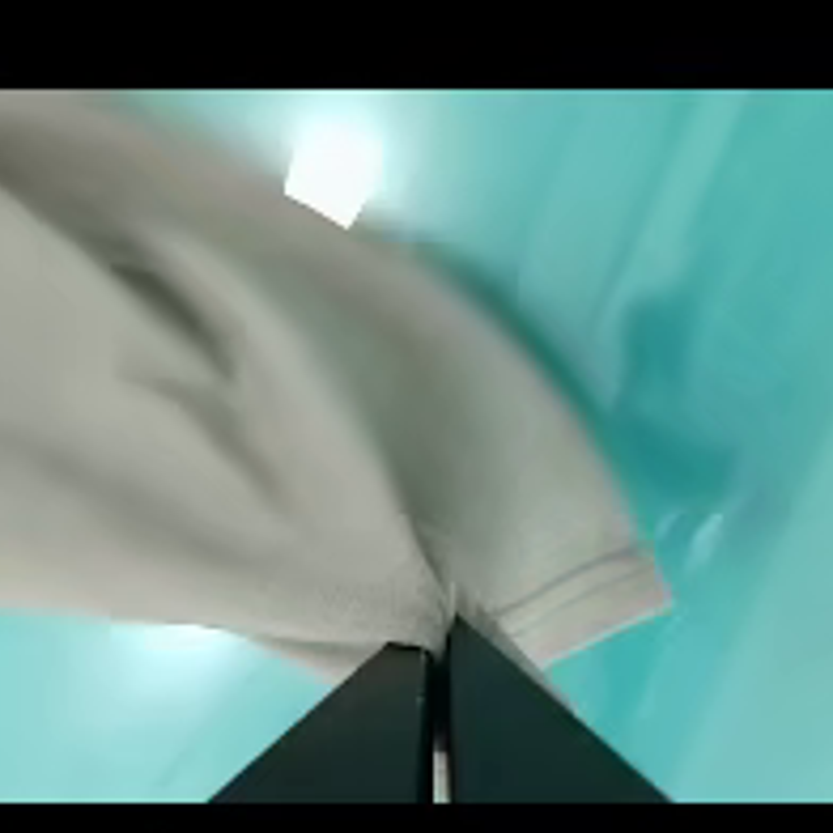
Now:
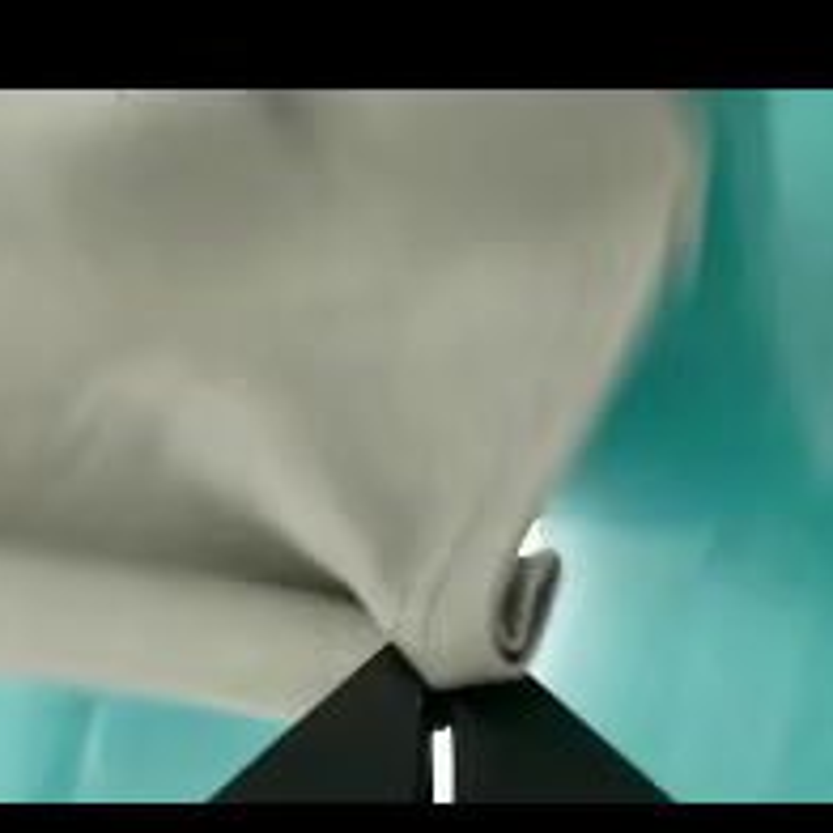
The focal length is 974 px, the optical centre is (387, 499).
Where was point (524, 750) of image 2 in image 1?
on the gripper
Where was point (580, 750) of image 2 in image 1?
on the gripper
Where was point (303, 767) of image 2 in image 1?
on the gripper
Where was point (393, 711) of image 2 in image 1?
on the gripper
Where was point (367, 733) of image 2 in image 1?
on the gripper
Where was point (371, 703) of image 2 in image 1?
on the gripper
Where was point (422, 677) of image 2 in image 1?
on the gripper
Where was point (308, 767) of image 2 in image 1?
on the gripper
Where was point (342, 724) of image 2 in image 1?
on the gripper
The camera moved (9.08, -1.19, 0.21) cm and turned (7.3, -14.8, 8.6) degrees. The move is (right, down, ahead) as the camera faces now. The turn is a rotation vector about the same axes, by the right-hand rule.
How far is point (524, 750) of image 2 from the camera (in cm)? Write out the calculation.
Match in image 1: it moves with the camera, so can't triangulate
Estimated depth ≈ 11.5 cm
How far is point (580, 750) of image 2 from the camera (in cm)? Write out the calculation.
Match in image 1: it moves with the camera, so can't triangulate
Estimated depth ≈ 11.5 cm
